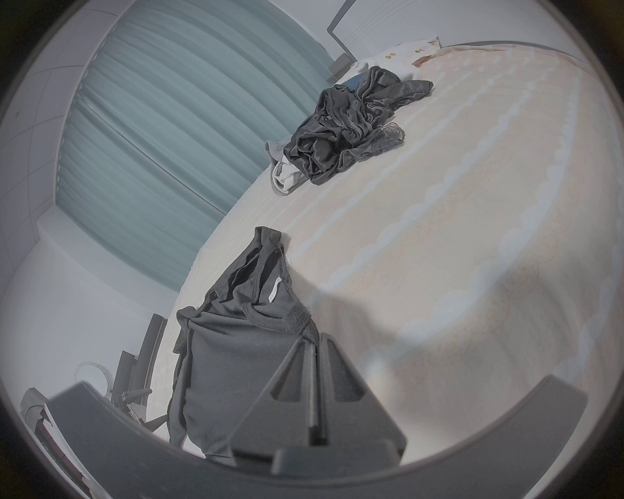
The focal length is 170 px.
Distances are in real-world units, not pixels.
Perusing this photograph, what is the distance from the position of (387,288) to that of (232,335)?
0.206 m

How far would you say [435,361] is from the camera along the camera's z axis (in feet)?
0.226

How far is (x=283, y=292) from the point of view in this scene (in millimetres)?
180

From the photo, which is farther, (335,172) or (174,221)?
(174,221)

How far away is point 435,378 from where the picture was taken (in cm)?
6.4

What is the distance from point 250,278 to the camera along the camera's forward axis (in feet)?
0.829

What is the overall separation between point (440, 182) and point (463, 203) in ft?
0.112

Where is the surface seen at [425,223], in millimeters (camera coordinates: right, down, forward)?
(91, -21, 118)

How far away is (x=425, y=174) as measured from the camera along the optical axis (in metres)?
0.140

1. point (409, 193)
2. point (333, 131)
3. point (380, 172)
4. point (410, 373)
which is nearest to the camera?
point (410, 373)

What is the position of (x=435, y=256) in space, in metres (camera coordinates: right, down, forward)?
(0.087, 0.005, 0.101)

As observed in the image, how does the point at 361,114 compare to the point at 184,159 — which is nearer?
the point at 361,114

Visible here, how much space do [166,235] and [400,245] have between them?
2.286 metres

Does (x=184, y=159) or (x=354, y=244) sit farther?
(x=184, y=159)

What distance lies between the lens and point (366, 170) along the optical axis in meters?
0.217

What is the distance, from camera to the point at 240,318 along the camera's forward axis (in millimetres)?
218

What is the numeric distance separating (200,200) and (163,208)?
1.536 ft

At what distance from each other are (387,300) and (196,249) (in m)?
2.194

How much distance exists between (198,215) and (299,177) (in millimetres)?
1677

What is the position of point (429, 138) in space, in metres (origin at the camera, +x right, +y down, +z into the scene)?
(0.148, -0.139, 0.159)

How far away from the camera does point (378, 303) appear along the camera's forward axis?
11.4 cm

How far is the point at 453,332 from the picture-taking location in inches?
2.78

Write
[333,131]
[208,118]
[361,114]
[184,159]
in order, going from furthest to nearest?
[184,159], [208,118], [361,114], [333,131]
